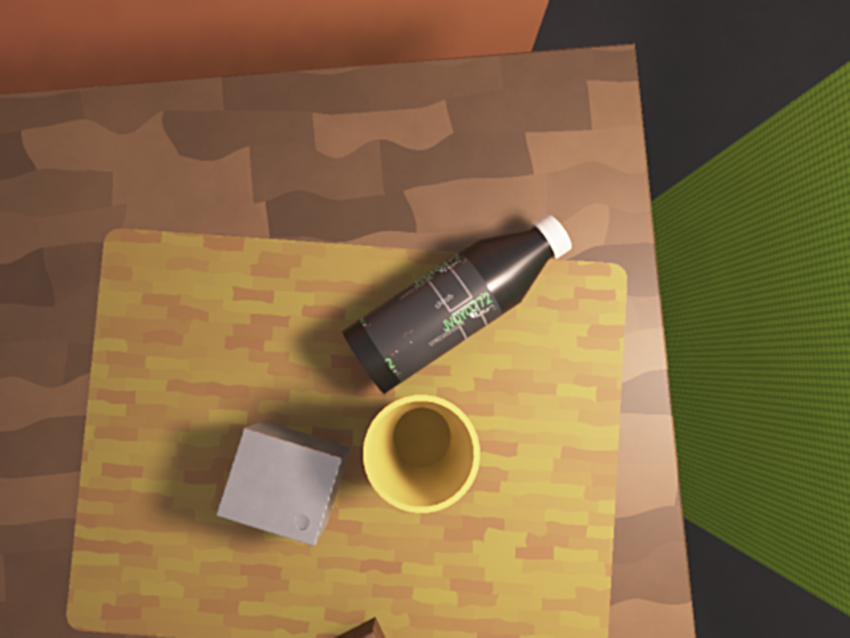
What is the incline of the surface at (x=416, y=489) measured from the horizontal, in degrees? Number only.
84
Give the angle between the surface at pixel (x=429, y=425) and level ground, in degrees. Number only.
0
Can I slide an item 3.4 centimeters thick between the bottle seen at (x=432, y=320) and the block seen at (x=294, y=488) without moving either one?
yes
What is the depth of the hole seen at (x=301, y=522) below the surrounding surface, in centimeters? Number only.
0.3
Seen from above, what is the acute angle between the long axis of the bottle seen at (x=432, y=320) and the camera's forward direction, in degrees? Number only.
55
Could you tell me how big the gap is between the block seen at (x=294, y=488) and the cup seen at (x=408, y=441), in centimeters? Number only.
2.3
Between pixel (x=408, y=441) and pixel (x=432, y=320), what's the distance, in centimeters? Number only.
10.1
